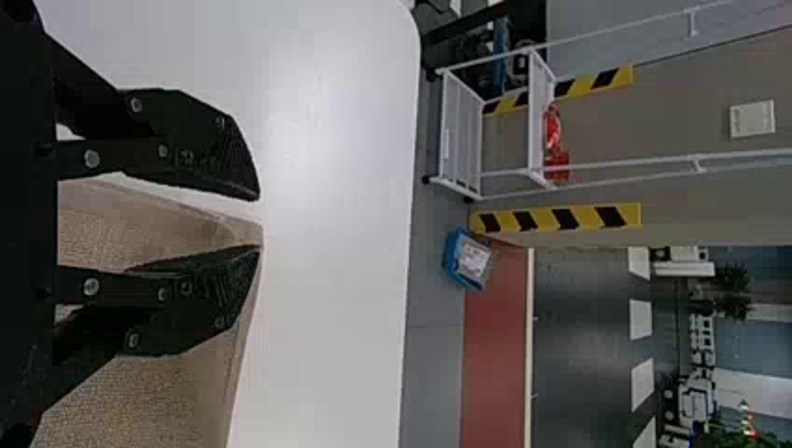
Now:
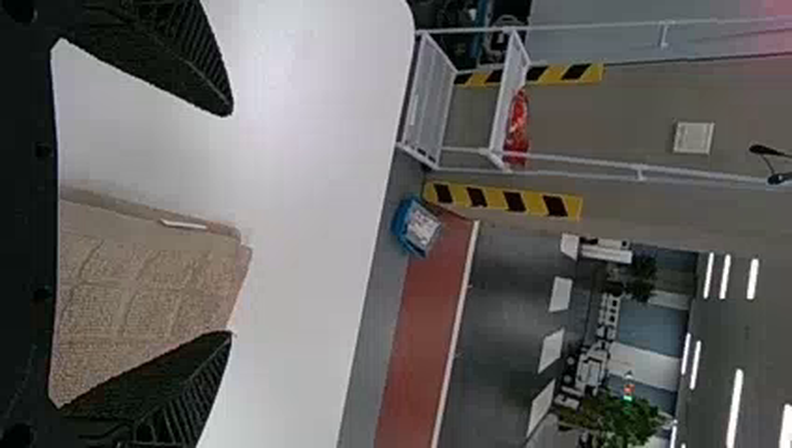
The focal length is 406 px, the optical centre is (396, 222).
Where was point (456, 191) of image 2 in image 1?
[503, 217]
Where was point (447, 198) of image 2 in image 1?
[495, 227]
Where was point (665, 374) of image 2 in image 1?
[789, 400]
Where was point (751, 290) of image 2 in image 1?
out of view
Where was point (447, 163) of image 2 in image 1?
[489, 191]
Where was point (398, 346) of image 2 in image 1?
[468, 389]
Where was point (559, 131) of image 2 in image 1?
[600, 139]
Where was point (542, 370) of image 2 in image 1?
[637, 408]
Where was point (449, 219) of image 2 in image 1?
[501, 249]
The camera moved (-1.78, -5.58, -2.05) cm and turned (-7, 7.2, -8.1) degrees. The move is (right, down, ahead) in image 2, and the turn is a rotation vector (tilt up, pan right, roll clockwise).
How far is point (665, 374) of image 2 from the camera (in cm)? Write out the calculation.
Same point in image 1: (789, 400)
Lens distortion: small
With the camera's turn undone = (789, 400) rotated by (7, -7.2, 8.1) degrees = (665, 372)
Shift in y = 372 - 374 = -2 px, too small to triangulate
Estimated depth ≈ 1155.4 cm
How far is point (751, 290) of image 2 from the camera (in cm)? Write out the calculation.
Same point in image 1: out of view, so can't triangulate
Estimated depth ≈ 651.0 cm
